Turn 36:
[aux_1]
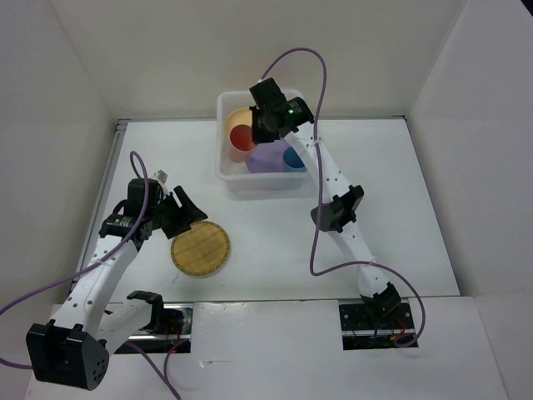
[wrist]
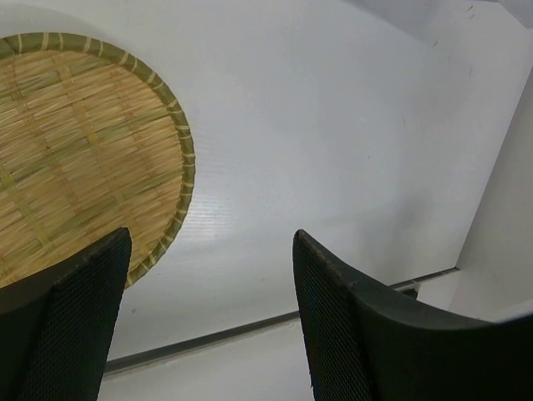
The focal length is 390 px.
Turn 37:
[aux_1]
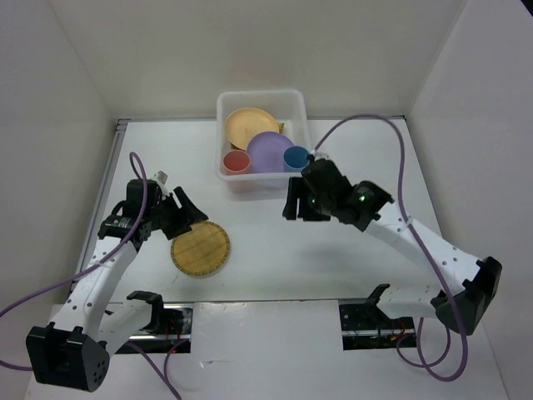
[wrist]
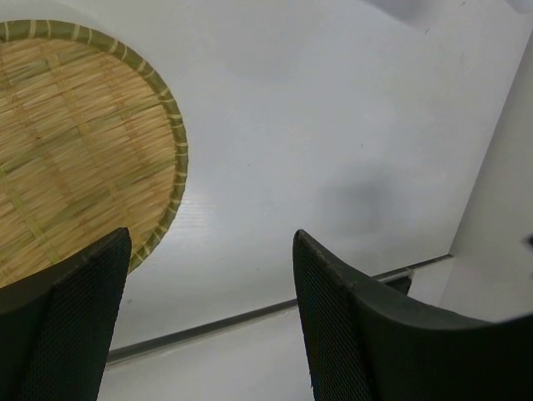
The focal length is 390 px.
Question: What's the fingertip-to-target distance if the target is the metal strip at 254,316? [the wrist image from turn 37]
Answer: 314 mm

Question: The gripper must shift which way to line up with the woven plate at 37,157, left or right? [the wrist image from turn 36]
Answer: left

